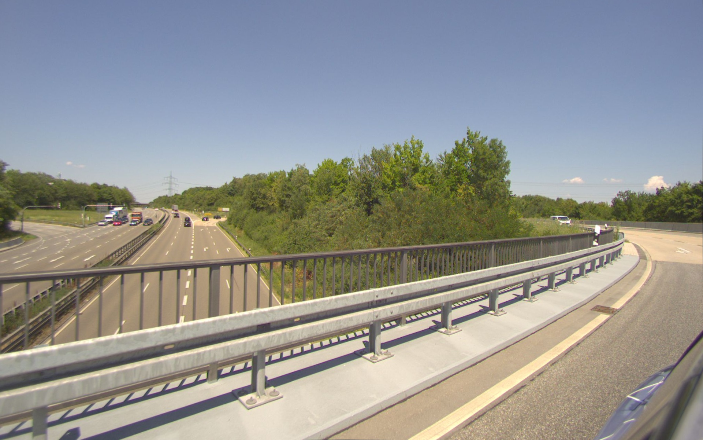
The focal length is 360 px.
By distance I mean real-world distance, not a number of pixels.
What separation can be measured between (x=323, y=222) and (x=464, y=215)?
2103 centimetres

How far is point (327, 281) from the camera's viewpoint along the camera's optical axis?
115 ft

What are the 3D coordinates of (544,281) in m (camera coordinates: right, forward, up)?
(4.31, 7.94, -1.39)

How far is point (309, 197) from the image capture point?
71.2 meters

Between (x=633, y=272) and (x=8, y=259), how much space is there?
62740 millimetres

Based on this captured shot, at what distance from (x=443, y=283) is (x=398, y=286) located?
322cm

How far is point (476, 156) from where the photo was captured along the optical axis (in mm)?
31353

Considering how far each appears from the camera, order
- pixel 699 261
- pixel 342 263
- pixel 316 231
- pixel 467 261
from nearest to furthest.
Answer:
pixel 467 261
pixel 699 261
pixel 342 263
pixel 316 231

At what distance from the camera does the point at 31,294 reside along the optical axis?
30.3m

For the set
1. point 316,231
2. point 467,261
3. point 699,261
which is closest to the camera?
point 467,261

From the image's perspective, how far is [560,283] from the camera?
7.84 m

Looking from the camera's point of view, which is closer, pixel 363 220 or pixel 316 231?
pixel 363 220

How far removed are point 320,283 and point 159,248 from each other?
1453 inches

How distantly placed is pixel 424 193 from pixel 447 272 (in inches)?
429

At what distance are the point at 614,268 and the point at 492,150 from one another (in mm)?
22317

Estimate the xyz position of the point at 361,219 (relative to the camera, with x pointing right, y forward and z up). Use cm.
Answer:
(163, 3948, -33)

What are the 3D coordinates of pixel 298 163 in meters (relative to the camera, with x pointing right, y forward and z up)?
(-9.58, 72.43, 9.95)

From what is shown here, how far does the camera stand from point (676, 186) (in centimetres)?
6362

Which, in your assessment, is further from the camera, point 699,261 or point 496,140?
point 496,140

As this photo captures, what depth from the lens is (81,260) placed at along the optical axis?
46.8m

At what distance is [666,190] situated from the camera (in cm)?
6663

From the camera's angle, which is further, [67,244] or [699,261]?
[67,244]

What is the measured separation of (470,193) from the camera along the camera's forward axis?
30978mm
